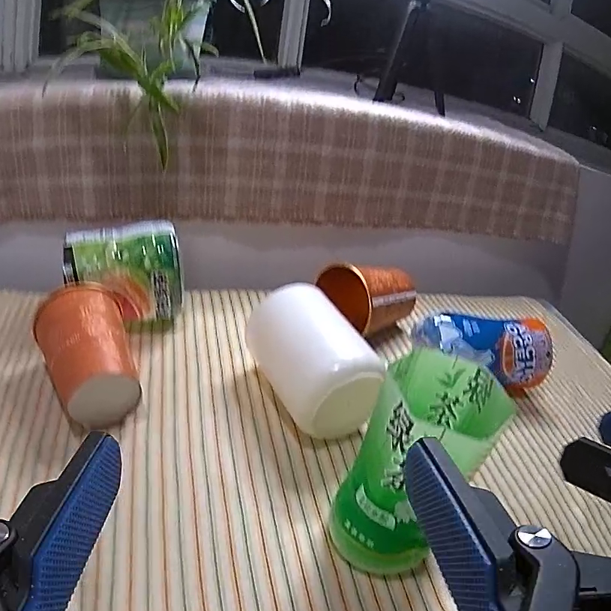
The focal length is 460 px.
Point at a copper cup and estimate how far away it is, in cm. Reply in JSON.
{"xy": [375, 298], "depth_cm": 38.2}
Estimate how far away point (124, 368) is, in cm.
28.5
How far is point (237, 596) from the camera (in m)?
0.211
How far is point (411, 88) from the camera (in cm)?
116.4
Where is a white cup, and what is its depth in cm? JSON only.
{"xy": [324, 372], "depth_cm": 28.1}
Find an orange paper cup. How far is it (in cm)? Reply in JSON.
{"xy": [79, 332], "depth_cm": 28.9}
